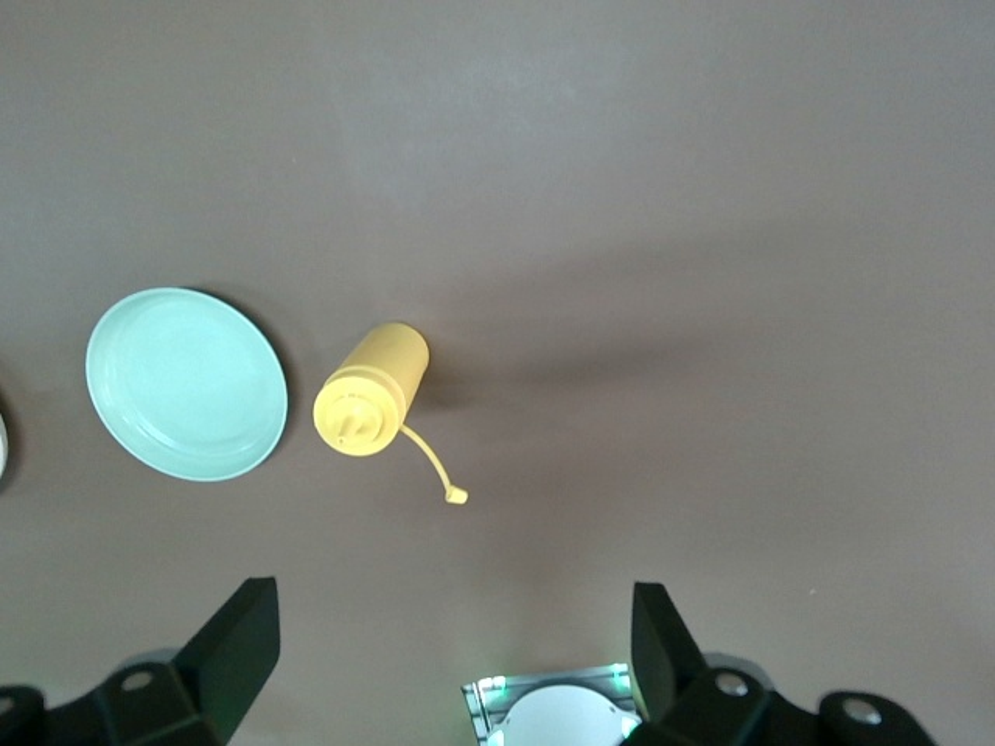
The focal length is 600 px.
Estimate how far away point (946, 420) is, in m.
0.583
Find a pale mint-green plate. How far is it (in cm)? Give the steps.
Location: (184, 379)
Edge pixels: (111, 308), (261, 459)
Size in the image = √((261 − 111)² + (459 − 308)²) = 213 px
True size ≈ 19.8 cm
Depth = focal length × true size / size in the image = 600 × 19.8 / 213 = 55.8 cm
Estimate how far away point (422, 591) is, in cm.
67.8
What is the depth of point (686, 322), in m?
0.563
